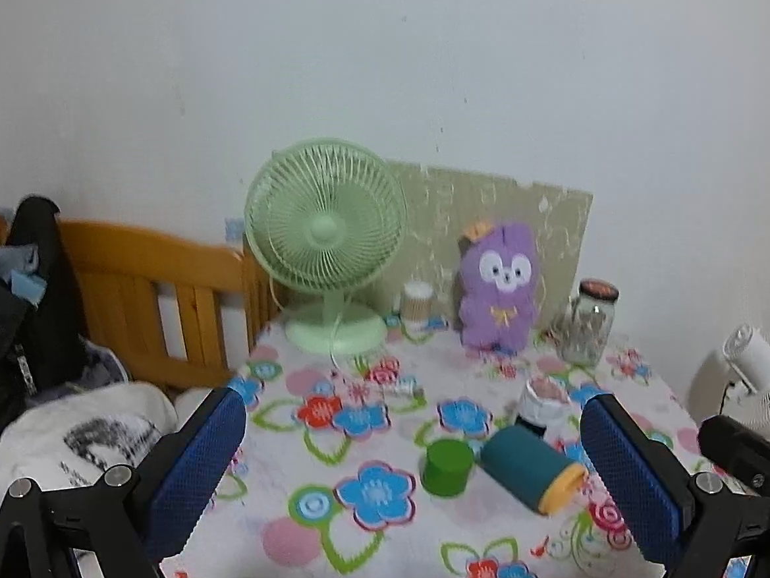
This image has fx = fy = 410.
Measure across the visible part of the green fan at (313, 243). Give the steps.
Real span: about 20.5 cm
Opposite edges: (245, 231), (391, 258)
Span in the image = sqrt((391 - 245)^2 + (258 - 231)^2) = 148 px
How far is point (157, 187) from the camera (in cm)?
69.5
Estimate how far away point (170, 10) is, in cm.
56.7
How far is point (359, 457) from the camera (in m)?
0.425
